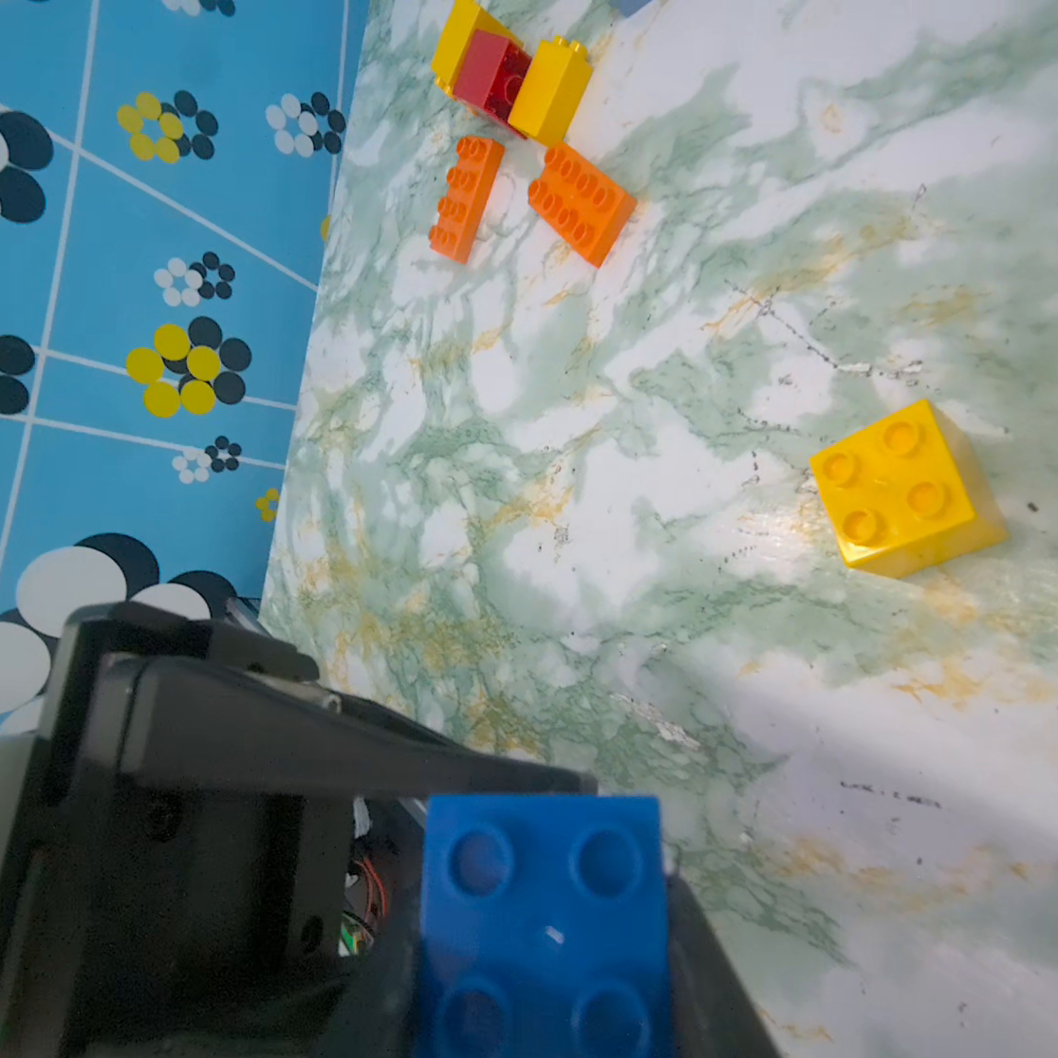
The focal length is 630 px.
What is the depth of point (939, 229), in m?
0.198
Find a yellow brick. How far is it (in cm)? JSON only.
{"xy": [907, 495], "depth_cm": 16.4}
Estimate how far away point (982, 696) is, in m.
0.178
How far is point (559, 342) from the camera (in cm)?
31.6
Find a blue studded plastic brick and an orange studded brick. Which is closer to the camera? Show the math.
Blue studded plastic brick: at (547, 903), depth ≈ 8.2 cm
Orange studded brick: at (476, 152), depth ≈ 36.7 cm
Compare the depths: 8.2 < 36.7
Closer to the camera: blue studded plastic brick
